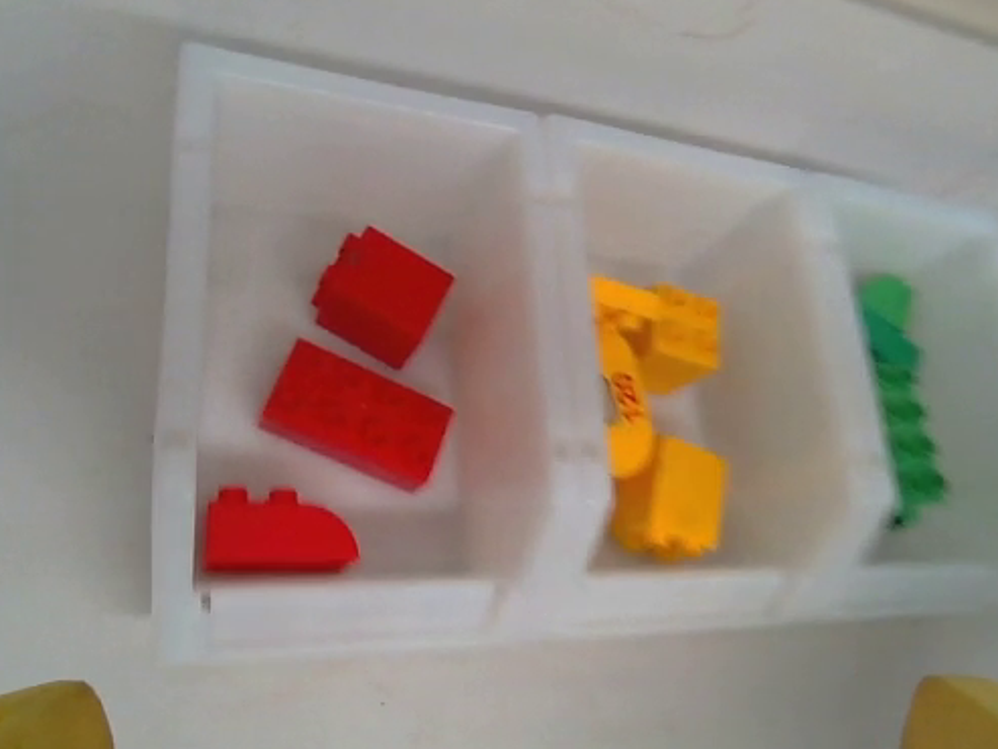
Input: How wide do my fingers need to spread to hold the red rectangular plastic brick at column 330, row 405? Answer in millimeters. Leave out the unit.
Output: 34
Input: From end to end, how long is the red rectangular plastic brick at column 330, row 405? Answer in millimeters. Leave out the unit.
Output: 63
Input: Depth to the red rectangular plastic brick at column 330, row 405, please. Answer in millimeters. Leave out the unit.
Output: 281
